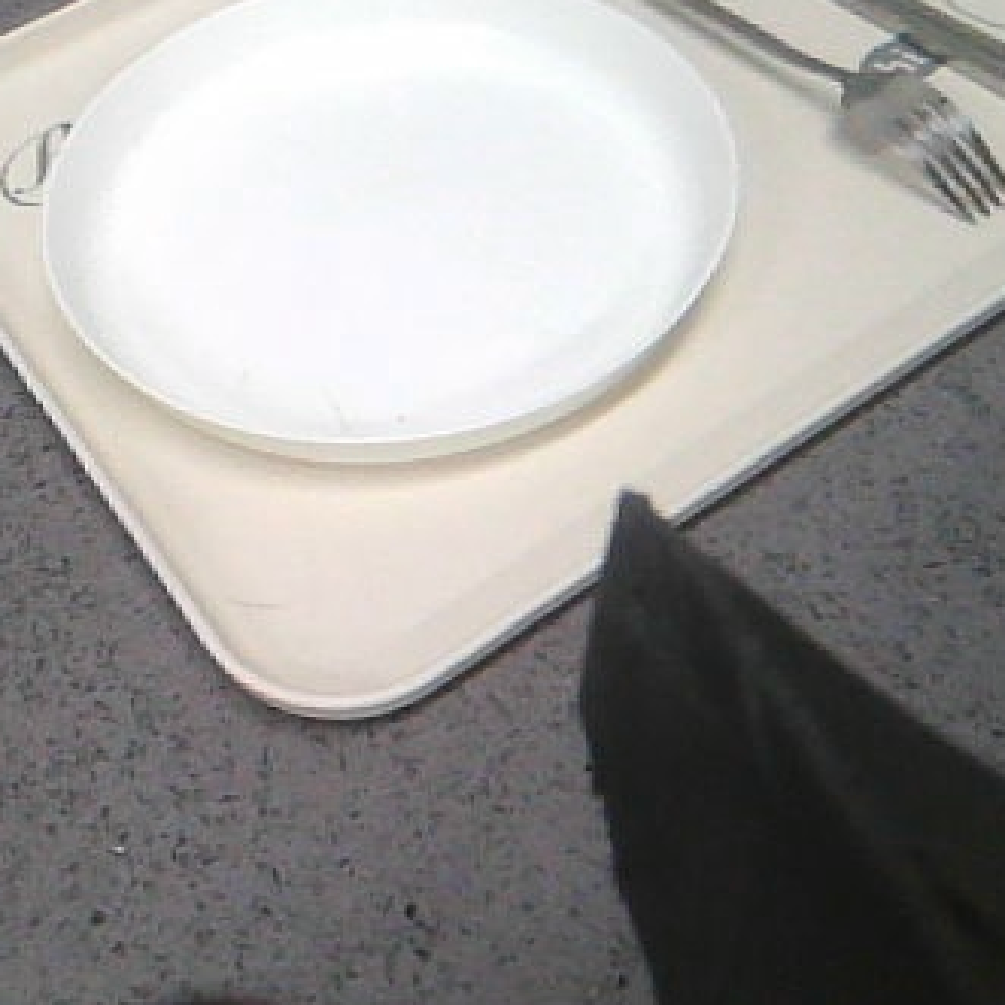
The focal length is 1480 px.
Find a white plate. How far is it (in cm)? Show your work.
Pixel: (384, 214)
Endpoints: (44, 215), (733, 215)
Span in pixels = 733 - 44 = 689 px
True span ≈ 18.0 cm
Depth = focal length · true span / span in pixels = 1480 · 18.0 / 689 = 38.7 cm
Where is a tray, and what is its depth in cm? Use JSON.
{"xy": [341, 587], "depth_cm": 33.1}
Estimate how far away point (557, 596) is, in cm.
31.6
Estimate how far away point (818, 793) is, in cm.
8.0
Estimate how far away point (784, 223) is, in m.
0.388
